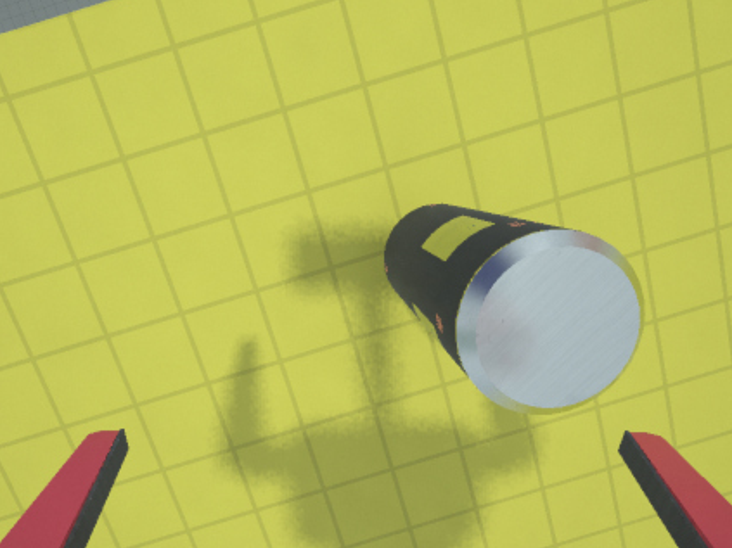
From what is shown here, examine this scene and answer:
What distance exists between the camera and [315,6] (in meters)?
0.252

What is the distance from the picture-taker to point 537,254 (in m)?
0.144

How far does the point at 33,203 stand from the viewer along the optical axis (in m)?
0.250

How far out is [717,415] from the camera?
1.042ft

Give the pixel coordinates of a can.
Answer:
(520,303)

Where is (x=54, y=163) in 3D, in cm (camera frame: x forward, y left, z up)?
(24.8, 14.6, 5.2)

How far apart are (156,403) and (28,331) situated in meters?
0.072

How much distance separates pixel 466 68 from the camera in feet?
0.870

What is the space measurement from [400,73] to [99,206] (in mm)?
156

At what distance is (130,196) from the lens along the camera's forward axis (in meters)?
0.255

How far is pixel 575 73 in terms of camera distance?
27.2 cm

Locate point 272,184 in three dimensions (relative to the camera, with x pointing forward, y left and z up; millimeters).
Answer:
(263, 46, 43)

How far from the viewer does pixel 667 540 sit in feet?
1.081
